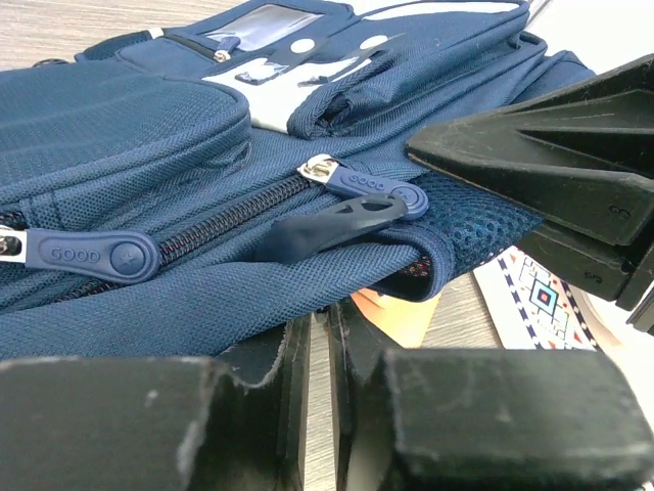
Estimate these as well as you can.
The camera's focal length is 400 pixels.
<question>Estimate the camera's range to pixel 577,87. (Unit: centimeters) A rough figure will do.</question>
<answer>13 cm</answer>
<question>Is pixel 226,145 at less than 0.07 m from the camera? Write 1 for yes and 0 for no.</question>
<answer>0</answer>
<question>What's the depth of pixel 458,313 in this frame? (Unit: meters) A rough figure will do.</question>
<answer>0.38 m</answer>
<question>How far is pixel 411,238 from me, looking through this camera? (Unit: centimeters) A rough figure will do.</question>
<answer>11 cm</answer>
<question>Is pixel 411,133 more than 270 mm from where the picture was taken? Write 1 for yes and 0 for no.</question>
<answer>0</answer>
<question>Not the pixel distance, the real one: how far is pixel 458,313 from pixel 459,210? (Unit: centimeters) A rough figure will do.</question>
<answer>29 cm</answer>
